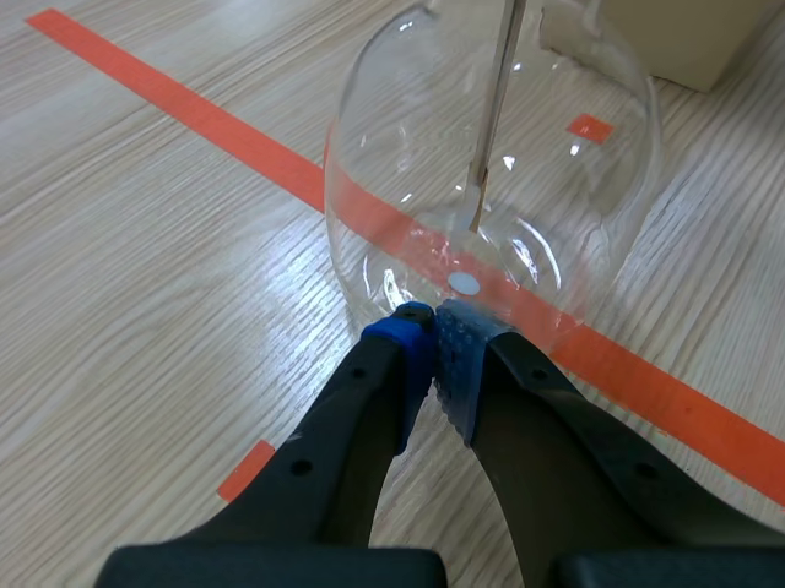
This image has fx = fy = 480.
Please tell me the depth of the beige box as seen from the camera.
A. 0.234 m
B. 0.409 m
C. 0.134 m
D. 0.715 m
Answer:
A.
